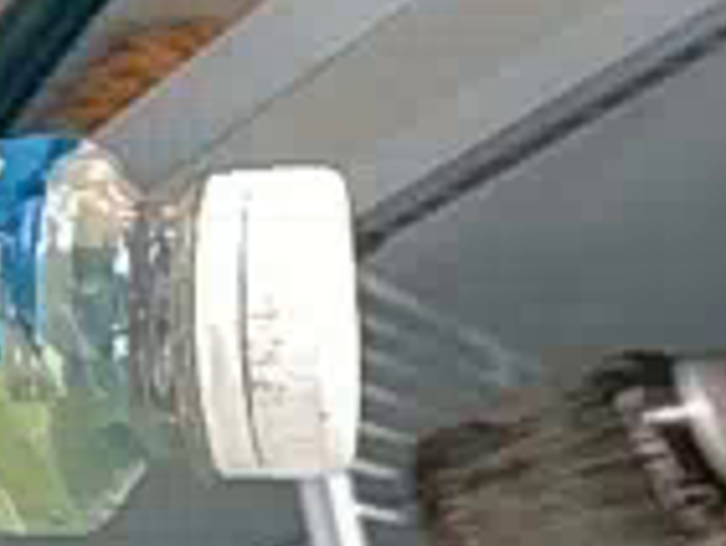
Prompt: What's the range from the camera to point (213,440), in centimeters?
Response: 13.9

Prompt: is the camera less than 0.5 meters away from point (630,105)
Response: Yes.

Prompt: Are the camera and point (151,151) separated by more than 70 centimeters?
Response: No.

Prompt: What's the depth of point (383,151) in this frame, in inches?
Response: 15.9

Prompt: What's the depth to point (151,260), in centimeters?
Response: 14.1

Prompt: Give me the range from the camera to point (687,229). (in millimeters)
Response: 503

